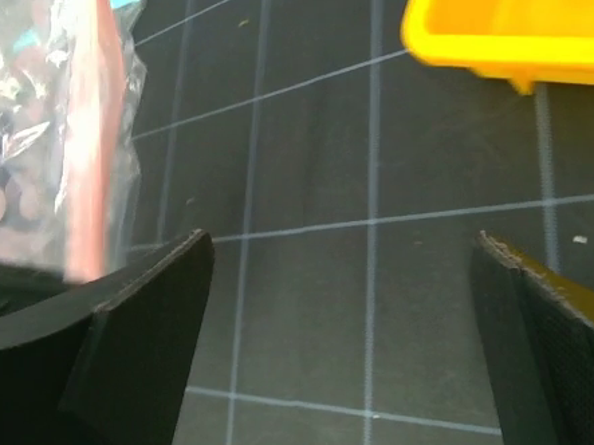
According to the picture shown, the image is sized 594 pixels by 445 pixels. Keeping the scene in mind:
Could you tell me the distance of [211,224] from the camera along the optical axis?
41.3 centimetres

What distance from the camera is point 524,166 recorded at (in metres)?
0.257

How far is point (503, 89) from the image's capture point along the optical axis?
272 mm

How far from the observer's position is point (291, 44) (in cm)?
39.2

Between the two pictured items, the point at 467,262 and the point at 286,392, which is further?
the point at 286,392

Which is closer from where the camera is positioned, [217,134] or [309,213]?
[309,213]

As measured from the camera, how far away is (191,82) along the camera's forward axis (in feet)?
1.541

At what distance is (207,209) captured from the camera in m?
0.420

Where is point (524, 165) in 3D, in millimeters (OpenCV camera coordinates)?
(117, -29, 258)

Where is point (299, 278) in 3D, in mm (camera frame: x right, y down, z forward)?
(2, 36, 345)

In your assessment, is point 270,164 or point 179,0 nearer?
point 270,164

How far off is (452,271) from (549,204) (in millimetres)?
61

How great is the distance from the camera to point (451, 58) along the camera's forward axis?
0.228 metres

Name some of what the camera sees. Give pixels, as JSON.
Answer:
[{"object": "bag", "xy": [38, 117]}]

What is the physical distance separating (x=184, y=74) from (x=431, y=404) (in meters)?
0.353

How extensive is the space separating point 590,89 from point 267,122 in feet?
0.739

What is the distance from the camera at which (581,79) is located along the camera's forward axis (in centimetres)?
23.0

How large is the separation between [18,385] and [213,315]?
0.326 meters
